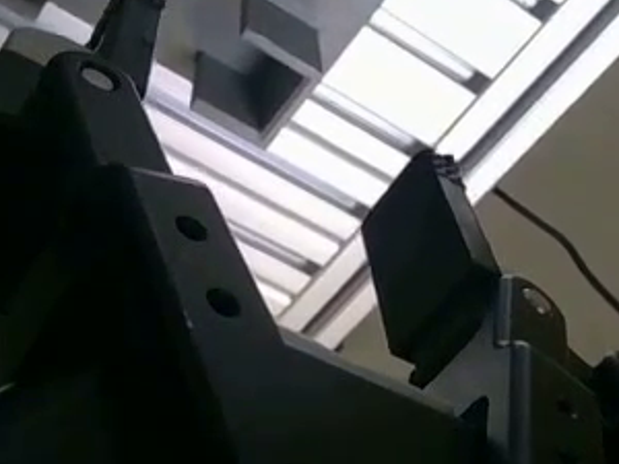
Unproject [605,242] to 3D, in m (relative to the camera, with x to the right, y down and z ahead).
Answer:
(0.514, 0.014, 1.469)

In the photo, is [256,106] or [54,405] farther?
[256,106]

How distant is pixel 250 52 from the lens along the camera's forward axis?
31.4cm

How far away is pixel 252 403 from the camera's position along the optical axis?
0.070 m

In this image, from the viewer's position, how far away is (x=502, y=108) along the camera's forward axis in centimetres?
34.7

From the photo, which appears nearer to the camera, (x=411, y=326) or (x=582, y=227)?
(x=411, y=326)

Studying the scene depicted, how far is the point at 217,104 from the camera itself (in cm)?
29.0

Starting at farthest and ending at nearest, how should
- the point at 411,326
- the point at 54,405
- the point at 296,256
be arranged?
1. the point at 296,256
2. the point at 411,326
3. the point at 54,405

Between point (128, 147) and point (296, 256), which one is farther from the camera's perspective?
point (296, 256)

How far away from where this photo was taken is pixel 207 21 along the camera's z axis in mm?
305

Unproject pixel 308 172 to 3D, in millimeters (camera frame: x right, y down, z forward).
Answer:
(-1, -27, 361)

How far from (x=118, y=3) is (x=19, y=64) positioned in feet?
0.108

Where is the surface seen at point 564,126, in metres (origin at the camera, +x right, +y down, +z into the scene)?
(0.402, -0.169, 1.311)

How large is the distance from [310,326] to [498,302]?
307 mm

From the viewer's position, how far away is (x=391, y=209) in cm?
15.4

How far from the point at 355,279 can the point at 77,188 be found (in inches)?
12.64

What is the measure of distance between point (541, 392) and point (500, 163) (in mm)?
276

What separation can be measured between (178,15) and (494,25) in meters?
0.125

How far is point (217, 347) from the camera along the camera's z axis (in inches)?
2.85

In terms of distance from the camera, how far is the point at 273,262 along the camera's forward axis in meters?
0.392

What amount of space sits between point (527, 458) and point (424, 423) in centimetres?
1.1

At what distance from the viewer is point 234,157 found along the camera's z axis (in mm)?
353

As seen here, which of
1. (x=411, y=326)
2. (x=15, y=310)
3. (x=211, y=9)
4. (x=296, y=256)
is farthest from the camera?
(x=296, y=256)
